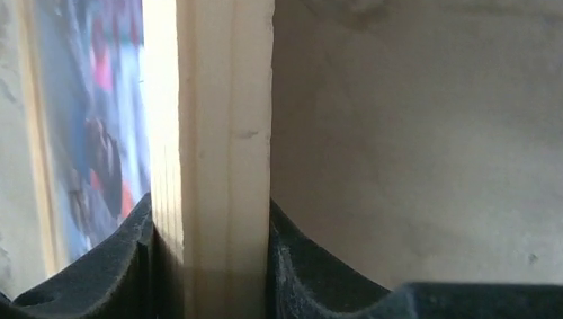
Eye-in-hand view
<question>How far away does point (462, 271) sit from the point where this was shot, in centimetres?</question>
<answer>21.4 centimetres</answer>
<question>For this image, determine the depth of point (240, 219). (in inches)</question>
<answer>4.1 inches</answer>
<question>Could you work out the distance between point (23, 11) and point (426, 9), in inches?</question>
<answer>12.8 inches</answer>
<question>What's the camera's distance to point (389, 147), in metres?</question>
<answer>0.220 metres</answer>
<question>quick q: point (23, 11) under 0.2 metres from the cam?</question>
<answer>nope</answer>
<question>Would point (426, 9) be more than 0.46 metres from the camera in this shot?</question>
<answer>nope</answer>
